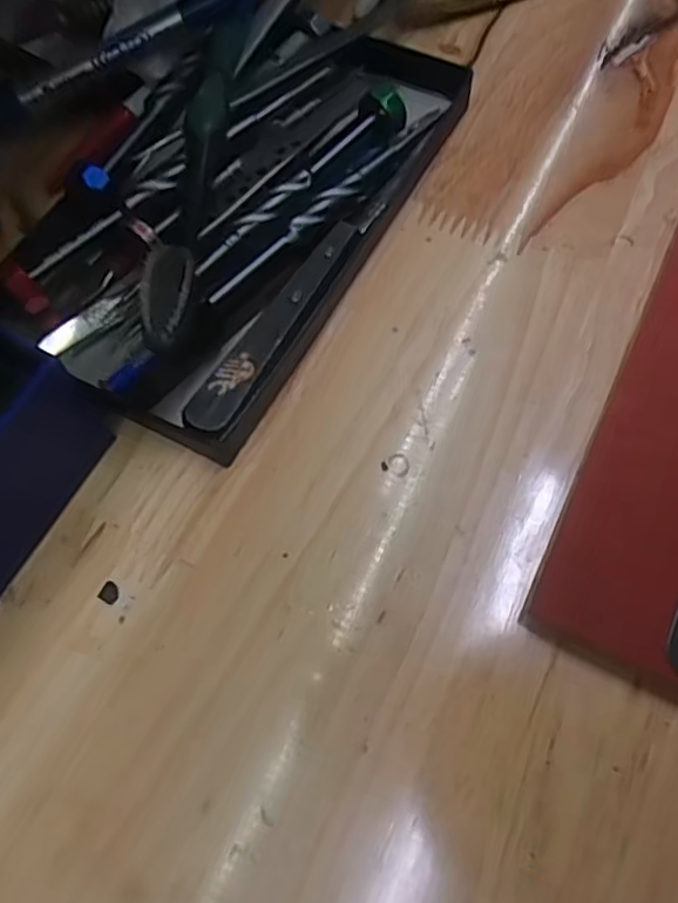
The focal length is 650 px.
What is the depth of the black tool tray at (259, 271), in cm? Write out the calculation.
Opposite edges: (390, 44), (137, 422)
Actual size ~ 15.0 cm
Size in the image = sqrt((390 - 137)**2 + (422 - 44)**2) = 455 px
Distance = focal length * actual size / size in the image = 650 * 15.0 / 455 = 21.4 cm
